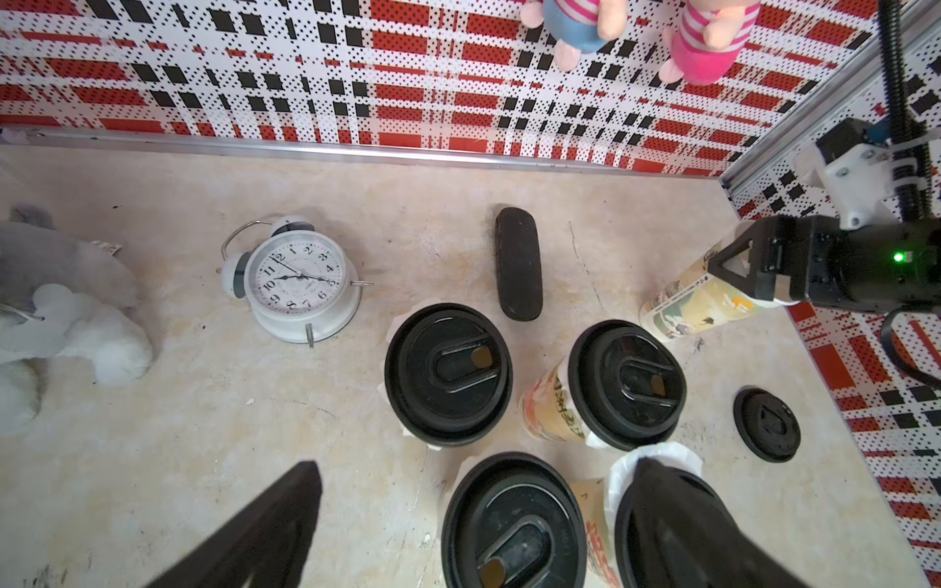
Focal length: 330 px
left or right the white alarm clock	left
